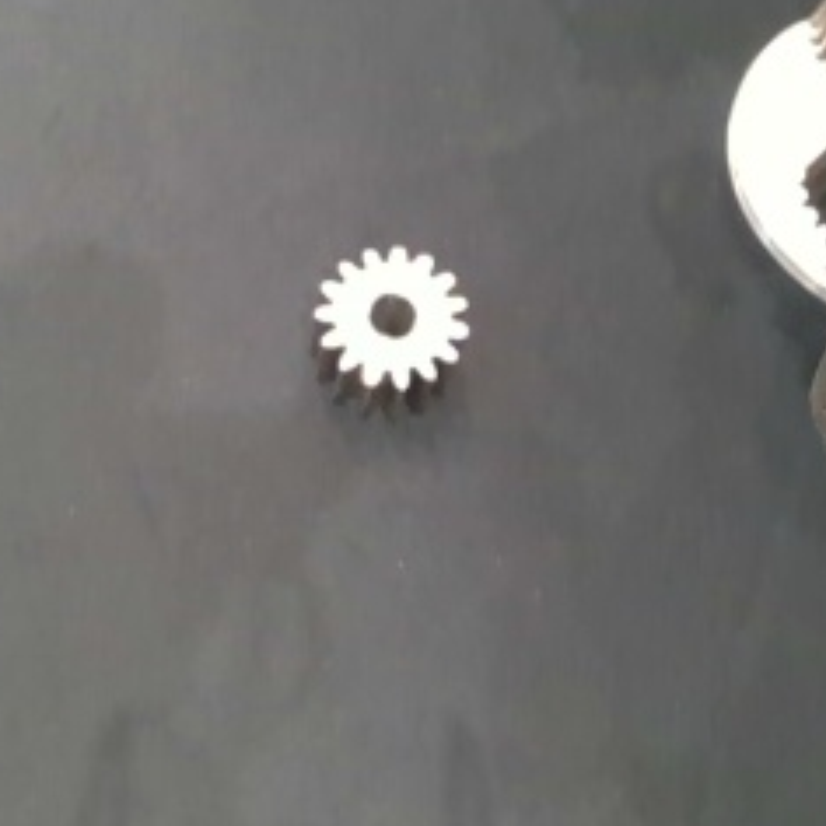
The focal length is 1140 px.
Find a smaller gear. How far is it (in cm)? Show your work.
Location: (390, 316)
Opposite edges: (364, 403), (412, 257)
Size in pixels = √((412 - 364)² + (403 - 257)²) = 154 px
Physical size ≈ 5.3 cm
Distance = focal length · physical size / size in pixels = 1140 · 5.3 / 154 = 39.2 cm
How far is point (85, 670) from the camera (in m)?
0.362
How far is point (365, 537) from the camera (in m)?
0.380
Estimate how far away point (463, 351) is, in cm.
40.4
